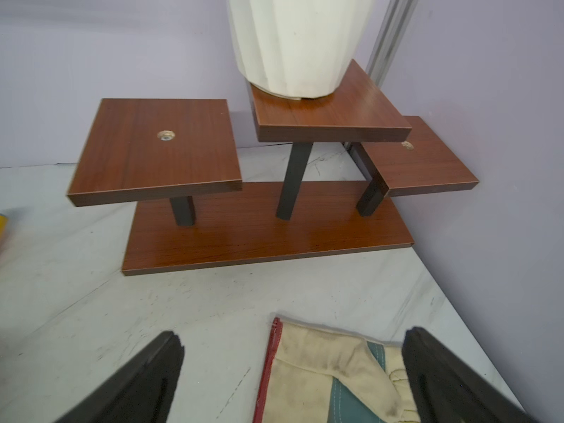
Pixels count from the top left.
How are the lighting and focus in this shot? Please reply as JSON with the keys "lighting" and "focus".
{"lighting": "bright and fairly even", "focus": "stand and fabric mostly sharp, gripper fingers blurry"}

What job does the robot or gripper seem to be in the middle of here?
It seems to be reaching toward a folded fabric item on the table, perhaps to pick it up.

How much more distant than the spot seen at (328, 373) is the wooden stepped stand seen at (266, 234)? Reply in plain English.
Looks like 104 mm.

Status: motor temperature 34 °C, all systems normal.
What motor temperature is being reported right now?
34 °C

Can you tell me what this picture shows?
A brown wooden stand with raised platforms, one holding a white ribbed pot-like object, sits on a pale marbled surface near a beige and teal fabric item, with two dark gripper fingers in the foreground.

